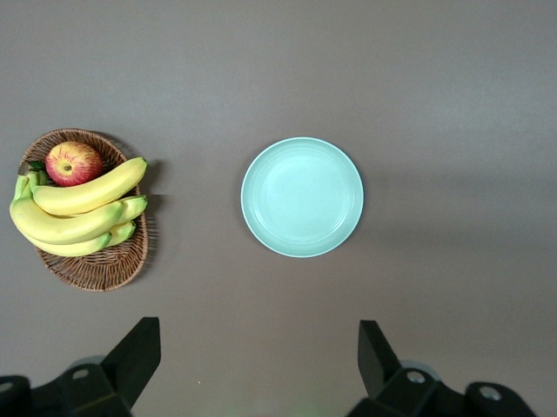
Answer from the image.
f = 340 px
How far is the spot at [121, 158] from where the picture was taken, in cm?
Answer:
53.5
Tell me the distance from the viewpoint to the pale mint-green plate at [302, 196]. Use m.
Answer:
0.569
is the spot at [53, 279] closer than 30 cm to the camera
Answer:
Nope
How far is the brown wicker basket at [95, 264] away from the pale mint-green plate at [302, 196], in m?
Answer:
0.389
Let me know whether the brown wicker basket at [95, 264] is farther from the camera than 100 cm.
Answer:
Nope
